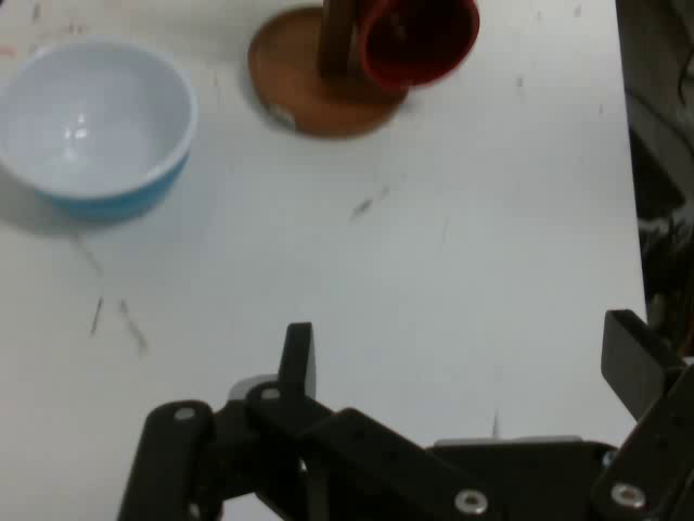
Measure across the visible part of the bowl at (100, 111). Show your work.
True span: about 13.2 cm
Opposite edges: (99, 38), (99, 218)
Apparent span = 218 - 38 = 180 px
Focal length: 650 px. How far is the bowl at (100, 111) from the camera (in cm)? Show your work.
Depth = focal length * true span / apparent span = 650 * 13.2 / 180 = 47.7 cm
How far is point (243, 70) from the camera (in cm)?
59.5
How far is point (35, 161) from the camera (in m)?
0.478
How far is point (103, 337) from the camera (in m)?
0.461
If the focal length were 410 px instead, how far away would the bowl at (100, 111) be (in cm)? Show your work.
Depth = focal length * true span / apparent span = 410 * 13.2 / 180 = 30.1 cm
